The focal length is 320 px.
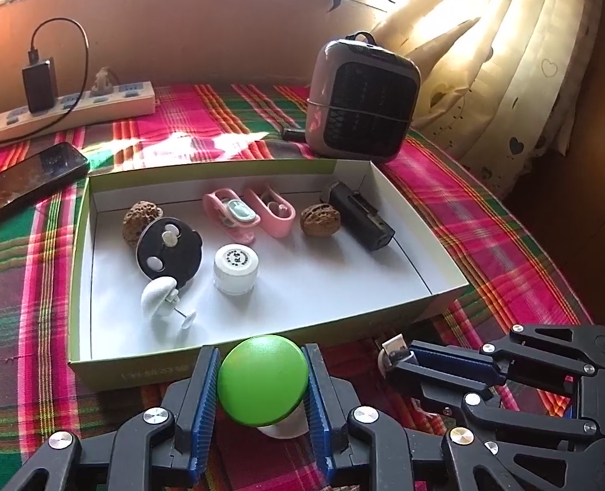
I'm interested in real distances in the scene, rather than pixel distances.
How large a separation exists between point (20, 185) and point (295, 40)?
1.620ft

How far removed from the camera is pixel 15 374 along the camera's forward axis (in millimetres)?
114

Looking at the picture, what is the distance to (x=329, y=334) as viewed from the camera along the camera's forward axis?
16.5cm

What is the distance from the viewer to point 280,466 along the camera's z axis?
129 millimetres

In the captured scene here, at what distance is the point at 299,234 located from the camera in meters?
0.244

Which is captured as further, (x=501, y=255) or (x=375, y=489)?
(x=501, y=255)

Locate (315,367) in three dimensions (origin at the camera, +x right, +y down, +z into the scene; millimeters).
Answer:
(5, 40, 100)

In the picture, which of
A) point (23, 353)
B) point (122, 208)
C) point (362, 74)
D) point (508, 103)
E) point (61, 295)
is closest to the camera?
point (23, 353)

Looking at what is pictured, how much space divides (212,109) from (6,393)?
1.286ft

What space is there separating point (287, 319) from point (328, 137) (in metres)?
0.208

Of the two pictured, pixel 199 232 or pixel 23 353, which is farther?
pixel 199 232

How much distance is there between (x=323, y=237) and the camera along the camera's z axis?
0.816 ft

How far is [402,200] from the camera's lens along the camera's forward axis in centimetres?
25.7

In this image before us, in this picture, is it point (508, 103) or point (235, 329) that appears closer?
point (235, 329)

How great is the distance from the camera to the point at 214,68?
18.86 inches

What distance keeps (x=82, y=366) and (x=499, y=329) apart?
29.3 cm

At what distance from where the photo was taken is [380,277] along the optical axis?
0.770ft

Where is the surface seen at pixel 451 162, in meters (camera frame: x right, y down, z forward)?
(0.240, -0.134, 0.465)

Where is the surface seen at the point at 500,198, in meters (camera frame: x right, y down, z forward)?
(0.619, -0.156, 0.856)

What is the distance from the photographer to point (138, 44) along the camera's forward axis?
39.4cm

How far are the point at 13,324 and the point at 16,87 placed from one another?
46.6 cm

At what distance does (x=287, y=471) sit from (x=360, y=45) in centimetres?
34.9

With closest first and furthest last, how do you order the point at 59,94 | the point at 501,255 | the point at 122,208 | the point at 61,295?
the point at 61,295 < the point at 122,208 < the point at 501,255 < the point at 59,94
